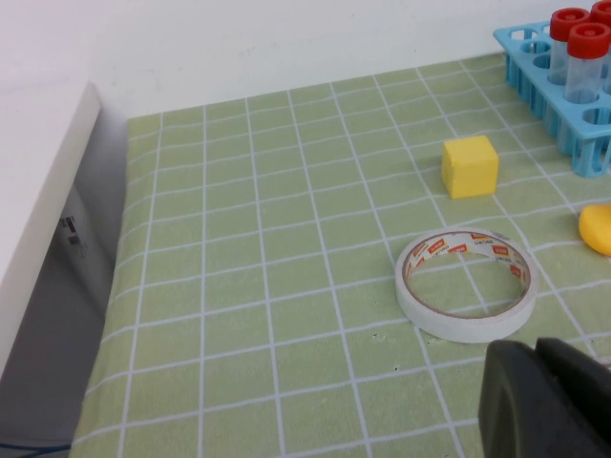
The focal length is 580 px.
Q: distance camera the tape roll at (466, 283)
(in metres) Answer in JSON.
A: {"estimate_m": 0.42}
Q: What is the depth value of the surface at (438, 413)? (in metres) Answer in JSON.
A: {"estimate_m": 0.35}
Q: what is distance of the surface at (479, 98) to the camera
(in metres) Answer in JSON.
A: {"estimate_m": 0.62}
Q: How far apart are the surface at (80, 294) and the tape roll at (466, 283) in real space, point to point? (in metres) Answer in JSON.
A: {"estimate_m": 0.56}
